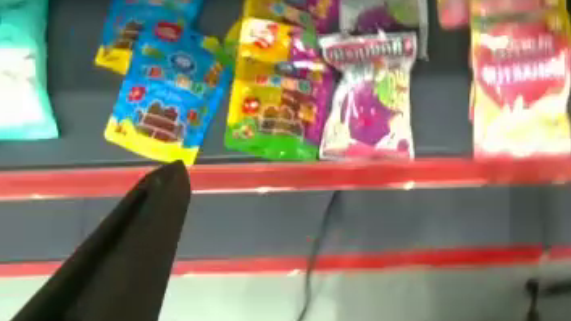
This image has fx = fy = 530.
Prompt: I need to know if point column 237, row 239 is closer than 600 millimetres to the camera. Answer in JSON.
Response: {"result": false}

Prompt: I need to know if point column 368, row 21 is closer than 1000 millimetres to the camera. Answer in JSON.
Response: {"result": true}

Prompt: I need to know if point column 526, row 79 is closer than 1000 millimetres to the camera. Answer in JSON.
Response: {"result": true}

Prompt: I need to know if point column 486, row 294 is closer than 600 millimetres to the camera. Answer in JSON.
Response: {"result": false}

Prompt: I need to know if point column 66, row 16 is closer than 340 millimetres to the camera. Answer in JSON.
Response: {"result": false}

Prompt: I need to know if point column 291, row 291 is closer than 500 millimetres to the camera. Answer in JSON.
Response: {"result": false}

